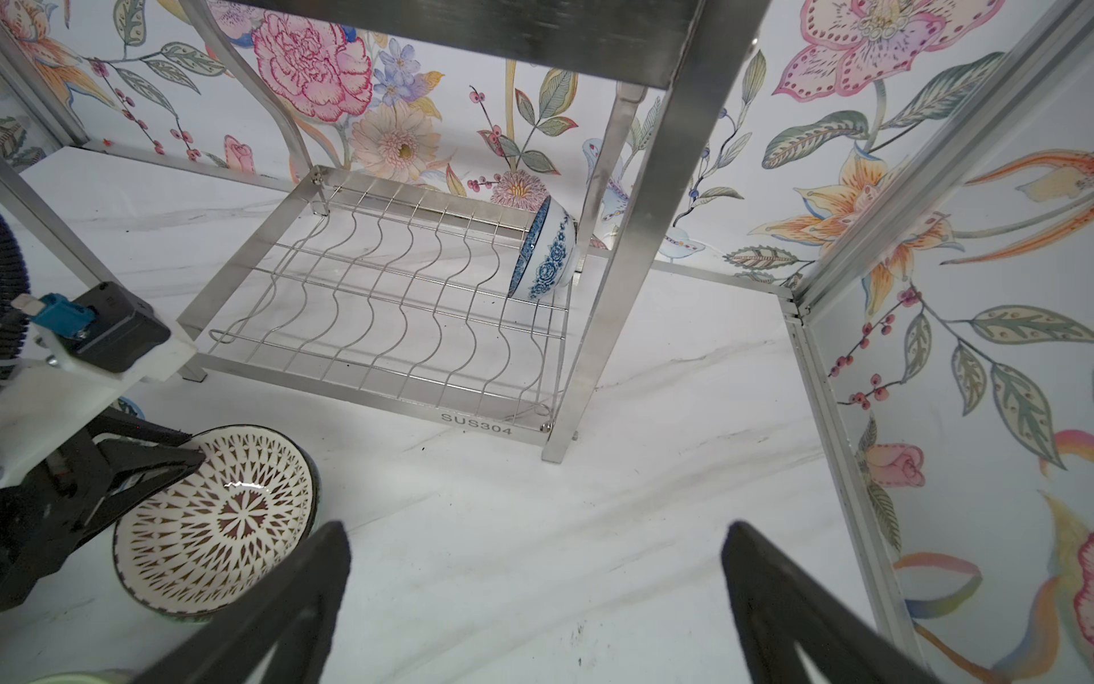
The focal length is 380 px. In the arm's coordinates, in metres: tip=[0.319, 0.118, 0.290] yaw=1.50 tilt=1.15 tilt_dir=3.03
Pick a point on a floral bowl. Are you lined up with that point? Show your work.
Floral bowl: pixel (548, 255)
Spot straight below the gripper: (493, 619)
Gap right in the picture: about 0.036 m
Gap up in the picture: about 0.278 m
Picture right, in the arm's axes = (cos(yaw), sin(yaw)) = (cos(1.50), sin(1.50)) = (0.071, 0.997)
Picture up, in the arm's axes = (-sin(yaw), cos(yaw)) = (-0.997, 0.071)
Move = gap right * picture right + gap up * picture up = 0.036 * (0.071, 0.997) + 0.278 * (-0.997, 0.071) = (-0.275, 0.056) m
Target = tip + move = (0.319, 0.118) + (-0.275, 0.056) = (0.044, 0.174) m
Distance to move = sqrt((-0.275)^2 + 0.056^2) = 0.281 m
Lined up (within 0.02 m)? 0.281 >= 0.02, so no
